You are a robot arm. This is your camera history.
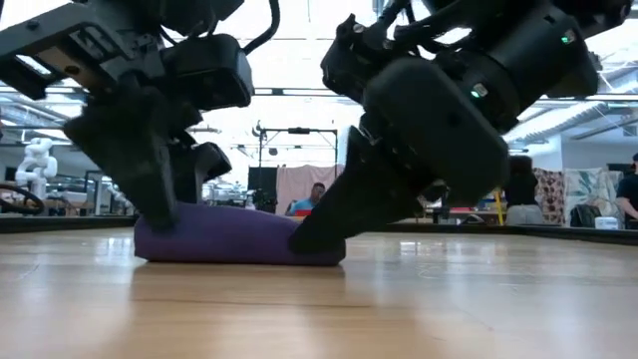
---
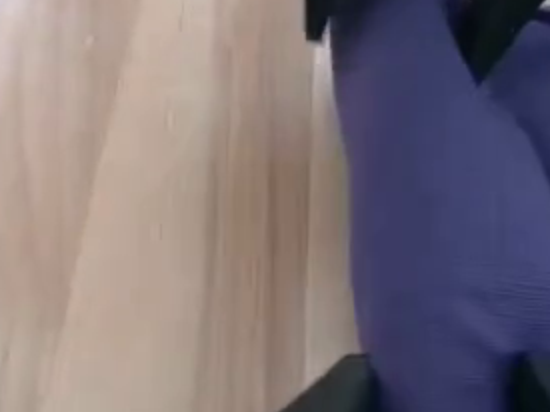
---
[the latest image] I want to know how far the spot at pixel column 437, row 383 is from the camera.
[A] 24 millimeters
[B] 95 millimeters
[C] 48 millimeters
B

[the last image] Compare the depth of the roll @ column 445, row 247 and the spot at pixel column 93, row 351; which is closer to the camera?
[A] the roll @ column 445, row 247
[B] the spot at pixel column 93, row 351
A

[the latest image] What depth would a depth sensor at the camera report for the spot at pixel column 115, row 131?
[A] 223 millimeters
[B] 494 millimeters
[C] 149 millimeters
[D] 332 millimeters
C

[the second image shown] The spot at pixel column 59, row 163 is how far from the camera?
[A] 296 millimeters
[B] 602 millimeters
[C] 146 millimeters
C

